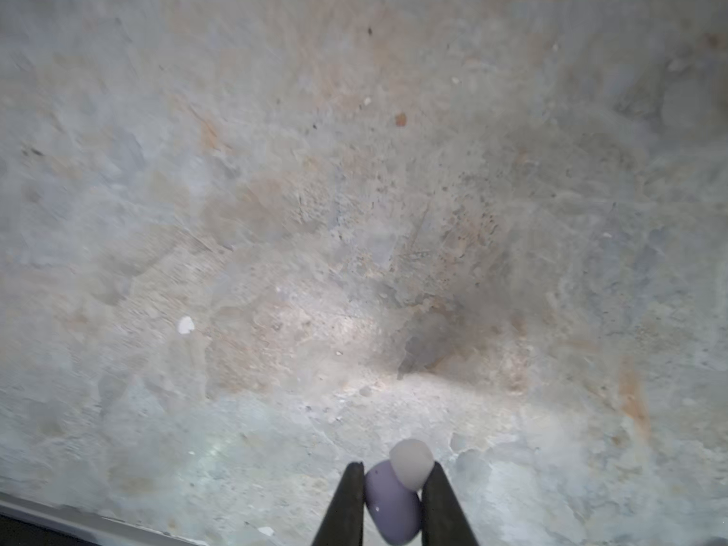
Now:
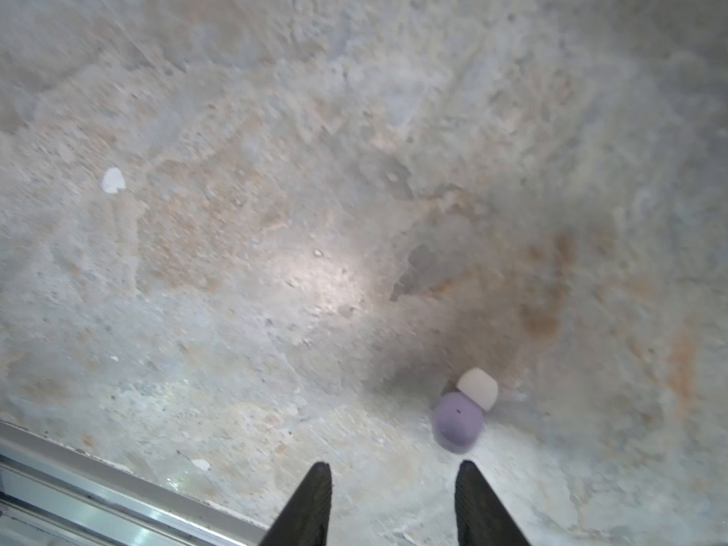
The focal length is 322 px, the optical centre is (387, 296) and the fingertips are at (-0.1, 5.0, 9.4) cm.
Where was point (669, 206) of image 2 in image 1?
[584, 286]
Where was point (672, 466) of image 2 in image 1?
[649, 477]
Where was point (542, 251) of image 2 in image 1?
[502, 328]
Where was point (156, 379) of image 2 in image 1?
[225, 465]
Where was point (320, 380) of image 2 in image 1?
[354, 447]
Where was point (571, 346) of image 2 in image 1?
[542, 393]
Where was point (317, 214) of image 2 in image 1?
[334, 327]
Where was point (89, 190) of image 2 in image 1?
[169, 334]
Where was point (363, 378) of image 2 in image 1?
[386, 440]
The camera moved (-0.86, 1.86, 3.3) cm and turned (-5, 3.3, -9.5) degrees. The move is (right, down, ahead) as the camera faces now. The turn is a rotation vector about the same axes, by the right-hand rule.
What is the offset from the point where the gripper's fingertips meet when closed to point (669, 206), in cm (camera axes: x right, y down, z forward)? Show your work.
Match in image 1: (584, 286)
Lens distortion: small
With the camera's turn undone = (584, 286) rotated by (5, -3.3, 9.5) degrees = (561, 289)
Disparity in x = 561 - 669 = -108 px
Pixels from centre = 561 - 387 = 174 px
Depth = (focal length * move right - pixels from centre * move ahead) / disparity = (322 * (-0.86) - 174 * 3.3) / (-108) = (-276.92 - 574.2) / (-108) = -851.12 / (-108) = 7.9 cm
Right of the camera = (x - centre x) * depth / focal length = (669 - 387) * 7.9 / 322 = 6.9 cm
Down from the camera = (y - centre y) * depth / focal length = (206 - 296) * 7.9 / 322 = -2.2 cm
Offset = (right, down, depth) - fingertips = (6.9, -2.2, 7.9) - (-0.1, 5.0, 9.4) = (7.0, -7.2, -1.5) cm
Would the fingertips close on that exact spot? no
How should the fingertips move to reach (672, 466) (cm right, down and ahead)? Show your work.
Match in image 1: (649, 477)
Lens distortion: small
With the camera's turn undone = (649, 477) rotated by (5, -3.3, 9.5) degrees = (581, 471)
Disparity in x = 581 - 672 = -91 px
Pixels from centre = 581 - 387 = 194 px
Depth = (focal length * move right - pixels from centre * move ahead) / disparity = (322 * (-0.86) - 194 * 3.3) / (-91) = (-276.92 - 640.2) / (-91) = -917.12 / (-91) = 10.1 cm
Right of the camera: about 9.0 cm
Down from the camera: about 5.0 cm
Offset = (right, down, depth) - fingertips = (9.0, 5.0, 10.1) - (-0.1, 5.0, 9.4) = (9.1, 0.0, 0.7) cm
Would the fingertips close on that exact spot? no
